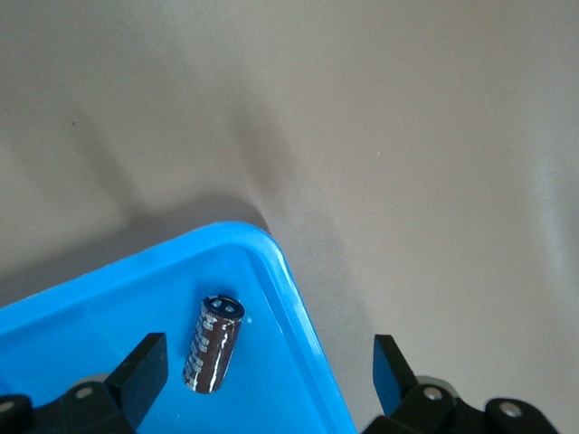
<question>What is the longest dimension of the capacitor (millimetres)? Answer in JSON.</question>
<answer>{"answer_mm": 66}</answer>
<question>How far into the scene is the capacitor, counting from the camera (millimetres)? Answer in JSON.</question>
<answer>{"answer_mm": 227}</answer>
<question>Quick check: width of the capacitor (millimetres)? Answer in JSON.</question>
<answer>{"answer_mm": 28}</answer>
